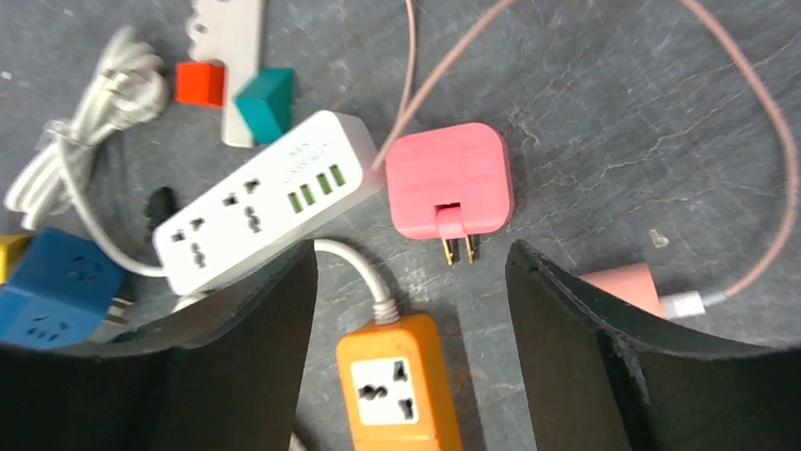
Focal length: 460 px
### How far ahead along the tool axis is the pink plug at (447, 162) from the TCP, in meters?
0.083 m.

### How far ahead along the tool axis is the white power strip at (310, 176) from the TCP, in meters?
0.088 m.

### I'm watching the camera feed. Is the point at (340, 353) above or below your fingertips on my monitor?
Below.

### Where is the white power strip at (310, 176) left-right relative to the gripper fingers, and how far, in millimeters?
Left by 57 mm.

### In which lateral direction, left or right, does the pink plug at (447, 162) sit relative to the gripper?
Right.

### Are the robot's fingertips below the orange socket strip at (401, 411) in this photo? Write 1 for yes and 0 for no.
0.

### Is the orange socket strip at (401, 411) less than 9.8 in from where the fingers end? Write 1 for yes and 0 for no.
1

